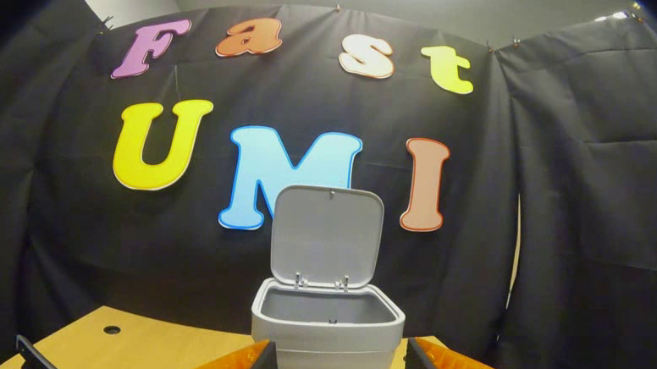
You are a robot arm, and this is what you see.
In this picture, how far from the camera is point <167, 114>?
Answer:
Maybe 0.660 meters.
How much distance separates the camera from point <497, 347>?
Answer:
Close to 0.588 meters.
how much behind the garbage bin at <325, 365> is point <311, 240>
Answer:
Depth difference is 0.200 meters.
